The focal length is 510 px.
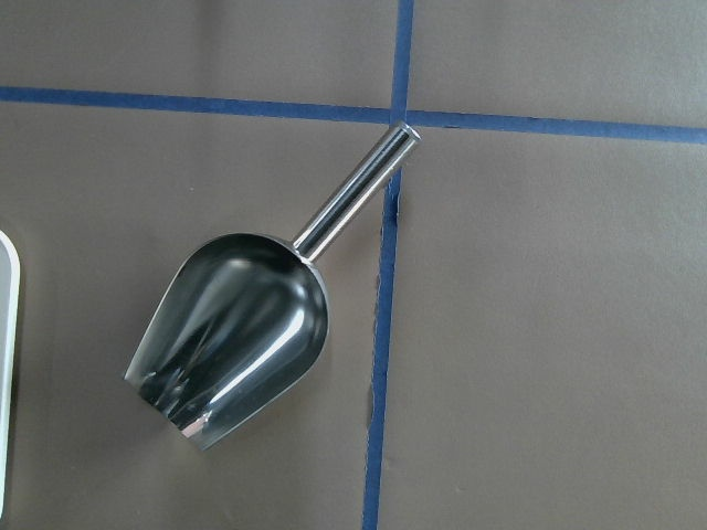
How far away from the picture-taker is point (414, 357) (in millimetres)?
345

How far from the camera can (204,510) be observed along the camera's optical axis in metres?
0.35

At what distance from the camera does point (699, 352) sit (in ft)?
1.12

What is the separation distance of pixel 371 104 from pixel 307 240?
0.11m

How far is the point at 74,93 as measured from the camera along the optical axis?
1.144ft

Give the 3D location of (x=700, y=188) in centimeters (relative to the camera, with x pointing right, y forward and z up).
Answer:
(23.3, 34.1, 5.0)

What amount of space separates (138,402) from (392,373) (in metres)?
0.17

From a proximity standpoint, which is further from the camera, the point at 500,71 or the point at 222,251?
the point at 500,71

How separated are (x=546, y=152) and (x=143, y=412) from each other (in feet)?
1.07

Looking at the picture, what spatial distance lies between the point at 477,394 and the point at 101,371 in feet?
0.84

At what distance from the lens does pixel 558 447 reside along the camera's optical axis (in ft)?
1.13

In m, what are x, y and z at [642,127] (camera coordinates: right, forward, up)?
(0.194, 0.342, 0.091)

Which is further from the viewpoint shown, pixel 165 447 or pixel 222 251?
pixel 165 447

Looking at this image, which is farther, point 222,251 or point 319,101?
point 319,101

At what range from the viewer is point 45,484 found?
1.147ft

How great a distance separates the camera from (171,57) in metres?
0.35

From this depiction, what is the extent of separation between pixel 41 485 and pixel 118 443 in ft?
0.20

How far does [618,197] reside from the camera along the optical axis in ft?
1.12

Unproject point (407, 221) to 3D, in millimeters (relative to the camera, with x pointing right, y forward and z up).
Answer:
(36, 345, 28)

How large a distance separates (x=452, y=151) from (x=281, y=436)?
8.88 inches

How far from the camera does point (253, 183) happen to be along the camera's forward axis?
0.35 metres
